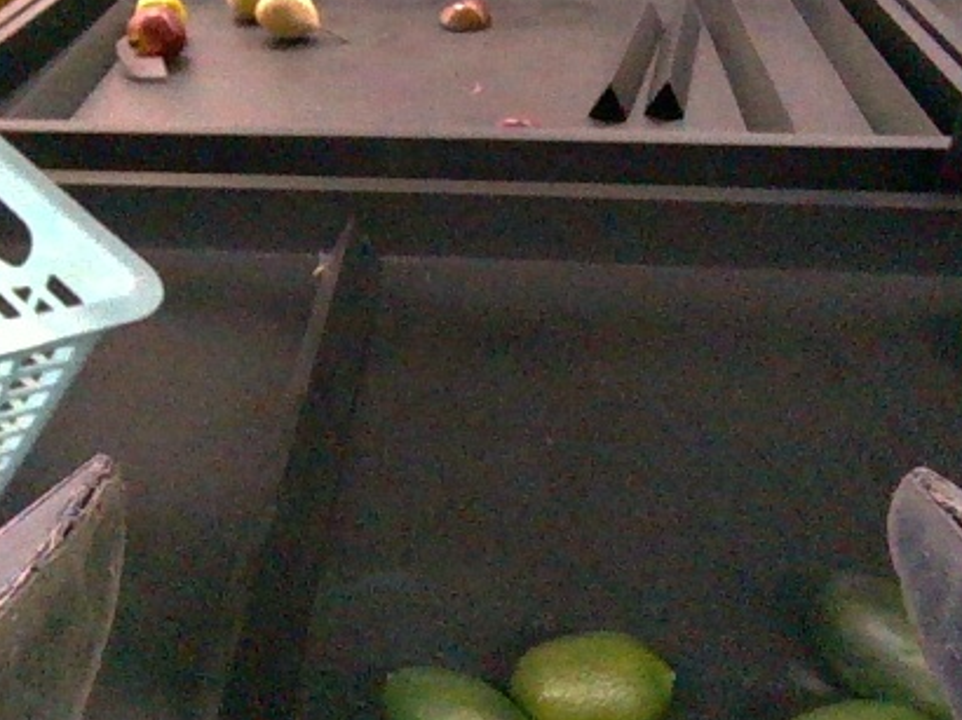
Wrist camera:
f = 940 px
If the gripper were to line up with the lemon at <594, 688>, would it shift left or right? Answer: Right, as far as I can tell.
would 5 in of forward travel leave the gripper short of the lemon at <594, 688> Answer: Yes.
